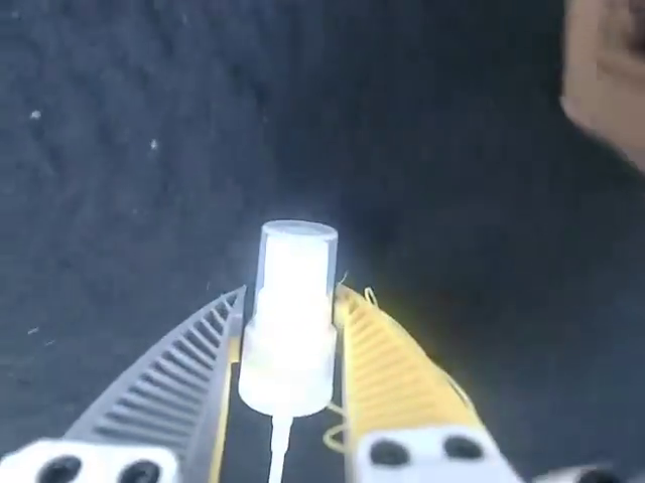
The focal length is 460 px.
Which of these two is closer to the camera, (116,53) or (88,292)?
(116,53)

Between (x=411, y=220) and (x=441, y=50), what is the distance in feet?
0.165

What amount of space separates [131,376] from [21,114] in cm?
8.6

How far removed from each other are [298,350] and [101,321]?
9.2cm

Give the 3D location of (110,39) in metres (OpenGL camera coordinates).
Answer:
(-0.051, 0.051, -0.118)

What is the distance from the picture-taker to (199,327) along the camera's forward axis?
111mm

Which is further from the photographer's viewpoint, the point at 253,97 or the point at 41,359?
the point at 41,359

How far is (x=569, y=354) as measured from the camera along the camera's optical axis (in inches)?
6.81

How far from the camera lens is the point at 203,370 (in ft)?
0.324

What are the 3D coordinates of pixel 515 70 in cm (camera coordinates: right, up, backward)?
(5.3, 4.3, -11.9)

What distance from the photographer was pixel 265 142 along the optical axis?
0.430 feet

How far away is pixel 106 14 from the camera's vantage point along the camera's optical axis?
11.6cm

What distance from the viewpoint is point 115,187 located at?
0.141 metres

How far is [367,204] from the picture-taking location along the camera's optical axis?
0.464 ft

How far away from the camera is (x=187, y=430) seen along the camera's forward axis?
8.4 centimetres

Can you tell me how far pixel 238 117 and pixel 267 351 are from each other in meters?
0.064

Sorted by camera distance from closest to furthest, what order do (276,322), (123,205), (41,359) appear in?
(276,322)
(123,205)
(41,359)
